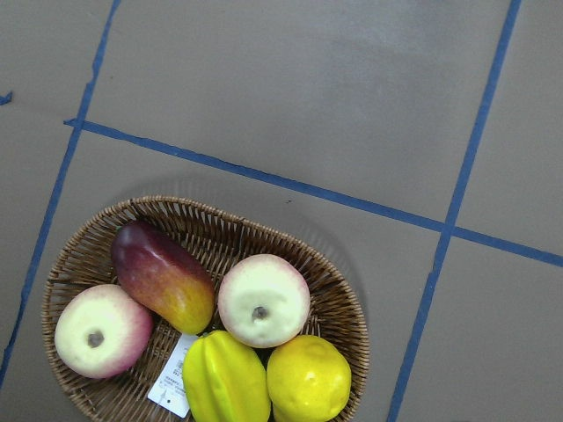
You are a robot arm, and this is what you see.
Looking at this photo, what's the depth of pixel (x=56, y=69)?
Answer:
Approx. 44.1 cm.
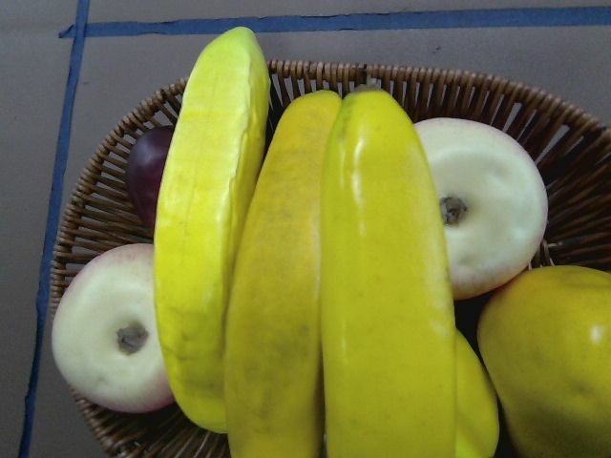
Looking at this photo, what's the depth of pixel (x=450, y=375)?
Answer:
Approx. 12.8 cm.
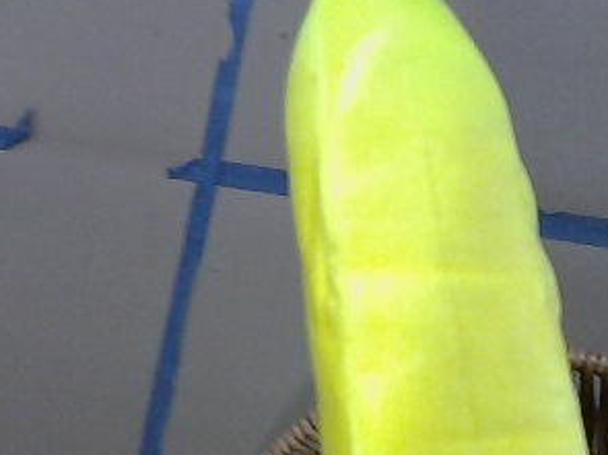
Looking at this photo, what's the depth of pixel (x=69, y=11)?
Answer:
Approx. 41.7 cm.
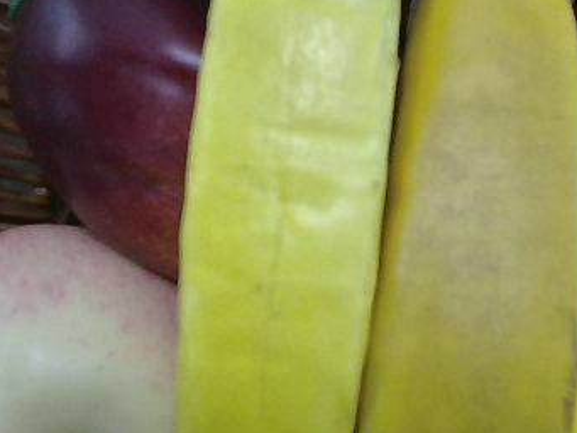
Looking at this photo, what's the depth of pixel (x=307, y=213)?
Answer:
Approx. 12.8 cm.
